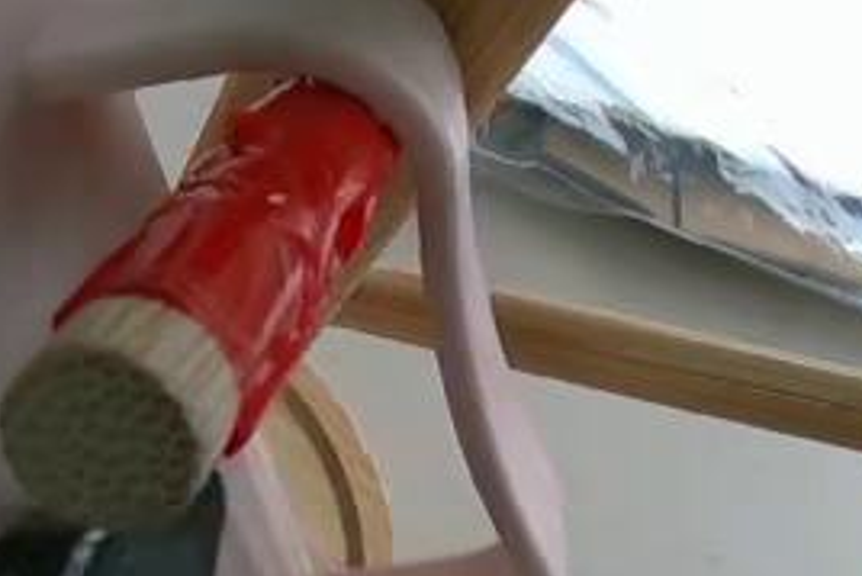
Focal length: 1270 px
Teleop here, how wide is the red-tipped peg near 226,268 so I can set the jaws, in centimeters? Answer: About 1.2 centimeters.
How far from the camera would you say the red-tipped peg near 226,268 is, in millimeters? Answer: About 67 millimeters.
